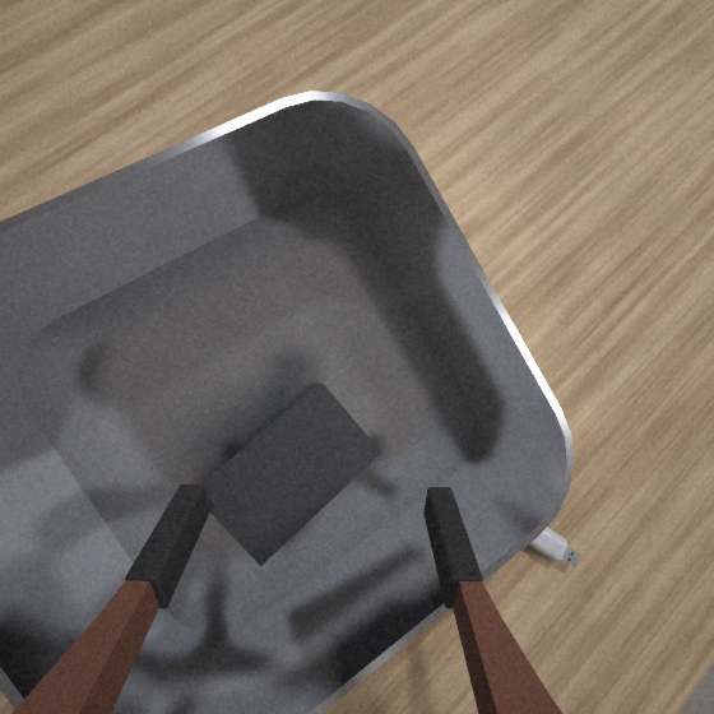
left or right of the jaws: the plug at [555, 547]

right

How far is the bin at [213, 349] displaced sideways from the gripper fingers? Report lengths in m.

0.053 left

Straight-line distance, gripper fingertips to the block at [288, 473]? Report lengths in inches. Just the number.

0.7

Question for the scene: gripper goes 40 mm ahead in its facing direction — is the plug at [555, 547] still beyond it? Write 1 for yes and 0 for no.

0

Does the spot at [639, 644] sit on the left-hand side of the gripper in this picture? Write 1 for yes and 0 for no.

0

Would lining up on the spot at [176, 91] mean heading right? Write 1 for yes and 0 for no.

0

